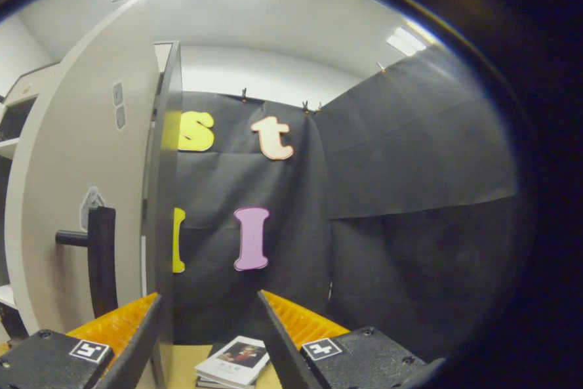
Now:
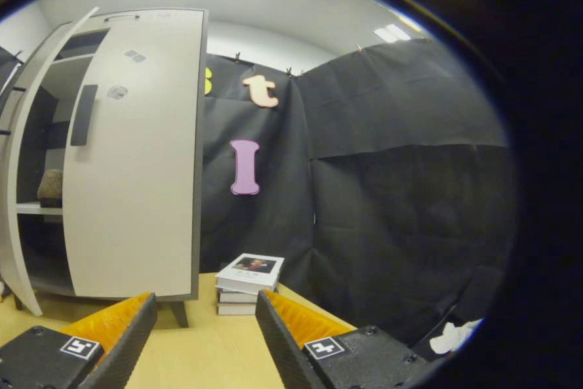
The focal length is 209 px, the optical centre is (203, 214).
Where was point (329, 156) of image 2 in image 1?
[351, 217]
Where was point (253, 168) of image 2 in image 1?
[261, 239]
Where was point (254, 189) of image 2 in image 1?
[262, 263]
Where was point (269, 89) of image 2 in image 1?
[282, 134]
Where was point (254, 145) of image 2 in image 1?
[263, 213]
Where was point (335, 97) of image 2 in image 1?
[359, 139]
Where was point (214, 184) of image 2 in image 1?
[214, 261]
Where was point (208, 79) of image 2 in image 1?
[209, 128]
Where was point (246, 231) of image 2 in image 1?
[251, 306]
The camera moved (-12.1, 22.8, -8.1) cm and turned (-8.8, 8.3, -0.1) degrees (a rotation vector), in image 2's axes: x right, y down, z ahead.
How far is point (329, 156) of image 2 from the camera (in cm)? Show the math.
Match in image 1: (351, 217)
Lens distortion: too large to triangulate
Estimated depth ~ 89.3 cm
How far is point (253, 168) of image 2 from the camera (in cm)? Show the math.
Match in image 1: (261, 239)
Lens distortion: too large to triangulate
Estimated depth ~ 93.8 cm
